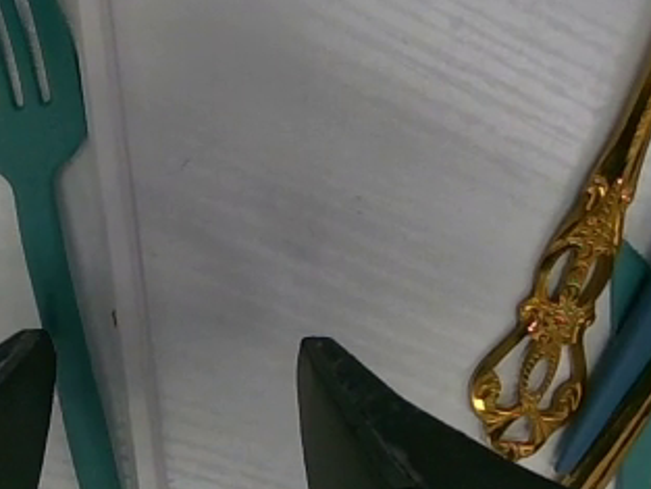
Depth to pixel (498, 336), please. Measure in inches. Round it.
around 7 in
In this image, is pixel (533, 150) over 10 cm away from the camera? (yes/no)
yes
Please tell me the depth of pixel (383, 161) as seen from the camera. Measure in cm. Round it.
around 16 cm
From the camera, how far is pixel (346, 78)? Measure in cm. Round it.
around 15 cm
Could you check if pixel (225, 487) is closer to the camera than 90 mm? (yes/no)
no
